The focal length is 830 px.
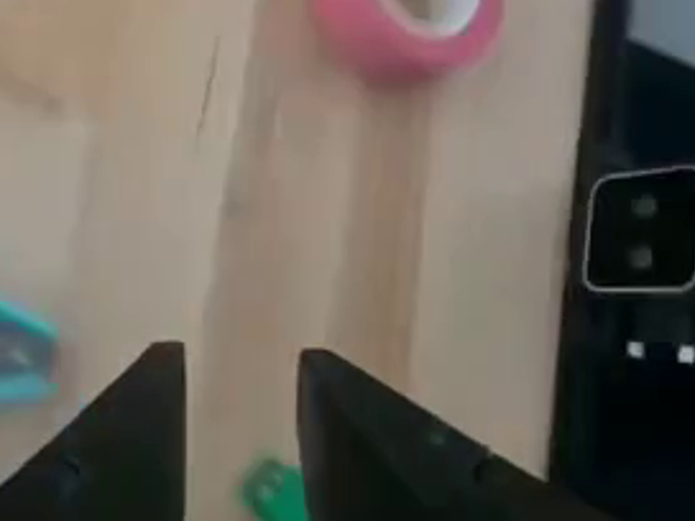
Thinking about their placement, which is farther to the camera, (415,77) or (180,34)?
(415,77)

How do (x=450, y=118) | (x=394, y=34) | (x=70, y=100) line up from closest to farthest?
(x=70, y=100), (x=394, y=34), (x=450, y=118)

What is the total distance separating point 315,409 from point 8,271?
0.153 m

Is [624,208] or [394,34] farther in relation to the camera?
[624,208]

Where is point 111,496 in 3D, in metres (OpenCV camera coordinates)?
(-0.019, 0.019, 0.065)

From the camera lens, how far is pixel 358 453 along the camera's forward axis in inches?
3.24

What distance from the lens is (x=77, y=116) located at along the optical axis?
0.231 m

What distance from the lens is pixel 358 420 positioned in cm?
8.5

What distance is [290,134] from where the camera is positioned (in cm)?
26.8

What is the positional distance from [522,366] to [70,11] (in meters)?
0.196

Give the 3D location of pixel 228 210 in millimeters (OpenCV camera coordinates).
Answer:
(-37, -15, 255)

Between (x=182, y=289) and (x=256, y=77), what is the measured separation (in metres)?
0.072

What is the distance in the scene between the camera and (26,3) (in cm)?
22.4

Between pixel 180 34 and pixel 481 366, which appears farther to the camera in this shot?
pixel 481 366

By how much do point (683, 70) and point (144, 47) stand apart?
21.2 centimetres

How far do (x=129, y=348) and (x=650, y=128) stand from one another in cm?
21.3

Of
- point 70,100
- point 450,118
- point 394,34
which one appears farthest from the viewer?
point 450,118

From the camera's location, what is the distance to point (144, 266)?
240mm

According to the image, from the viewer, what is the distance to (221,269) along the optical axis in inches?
9.96

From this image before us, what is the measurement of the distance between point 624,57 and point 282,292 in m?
0.168

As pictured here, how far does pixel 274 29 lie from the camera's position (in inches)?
10.49

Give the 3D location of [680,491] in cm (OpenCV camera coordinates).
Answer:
(11.3, 8.1, 32.2)

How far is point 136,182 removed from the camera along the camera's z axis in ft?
0.787
